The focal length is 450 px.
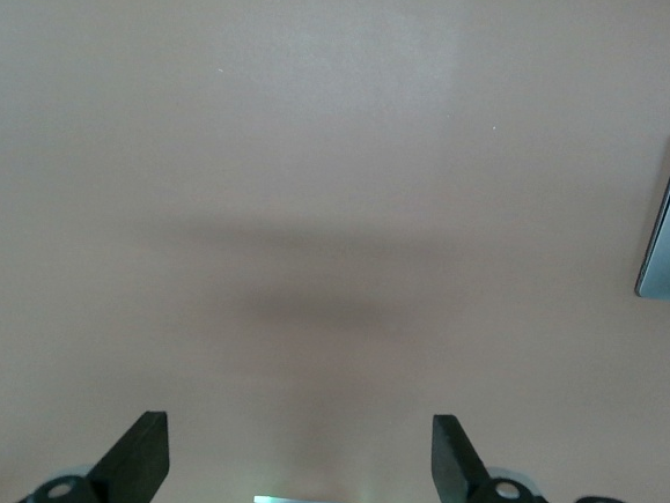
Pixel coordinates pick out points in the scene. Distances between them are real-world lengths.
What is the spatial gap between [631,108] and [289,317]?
0.49 meters

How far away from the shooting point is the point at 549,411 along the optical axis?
630mm

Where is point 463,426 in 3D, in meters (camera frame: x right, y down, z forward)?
(0.183, 0.249, 0.636)

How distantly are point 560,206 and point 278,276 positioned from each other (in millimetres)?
366

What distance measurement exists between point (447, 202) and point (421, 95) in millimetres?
132

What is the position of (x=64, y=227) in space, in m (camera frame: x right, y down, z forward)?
(-0.346, -0.031, 0.564)

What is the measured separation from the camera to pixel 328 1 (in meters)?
0.50

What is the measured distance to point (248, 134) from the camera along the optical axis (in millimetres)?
536

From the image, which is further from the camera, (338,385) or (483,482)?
(338,385)

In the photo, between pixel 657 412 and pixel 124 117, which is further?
pixel 657 412

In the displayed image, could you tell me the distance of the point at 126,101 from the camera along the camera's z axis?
0.53m

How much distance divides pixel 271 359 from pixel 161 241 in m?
0.21

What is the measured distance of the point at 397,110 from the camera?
53.0cm

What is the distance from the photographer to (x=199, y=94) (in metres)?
0.53

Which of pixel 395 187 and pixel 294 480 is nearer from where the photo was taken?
pixel 395 187

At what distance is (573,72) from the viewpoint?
20.44 inches

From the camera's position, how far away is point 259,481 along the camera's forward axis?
661 millimetres

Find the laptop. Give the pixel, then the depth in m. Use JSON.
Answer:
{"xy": [668, 219], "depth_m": 0.557}
